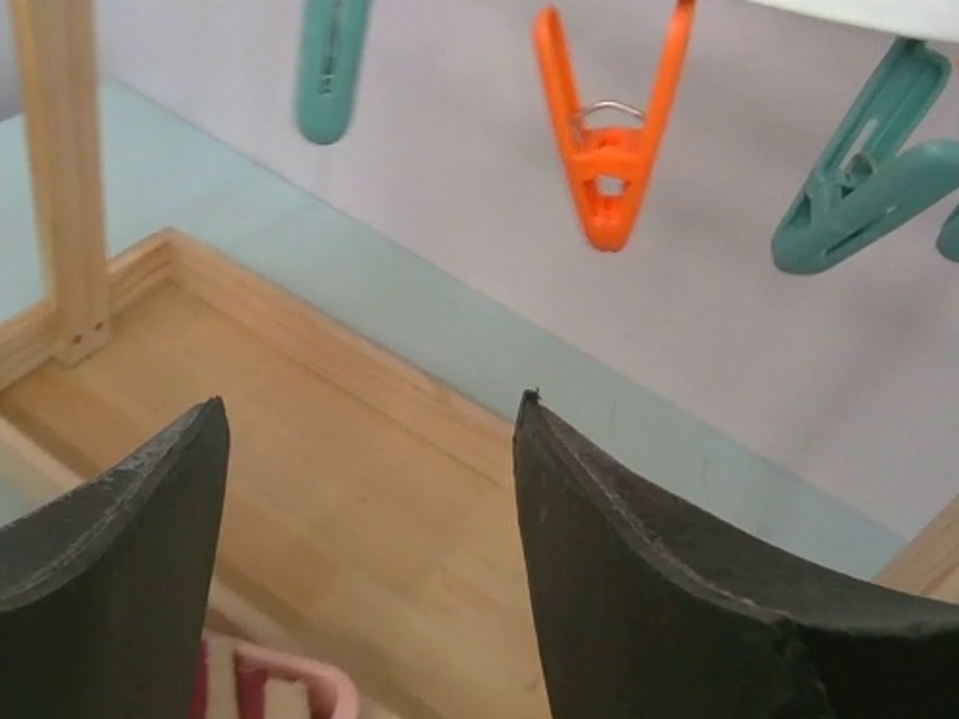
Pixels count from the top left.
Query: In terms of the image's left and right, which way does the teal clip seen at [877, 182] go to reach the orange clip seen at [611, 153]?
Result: left
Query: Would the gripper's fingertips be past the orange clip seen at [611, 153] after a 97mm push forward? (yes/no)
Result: yes
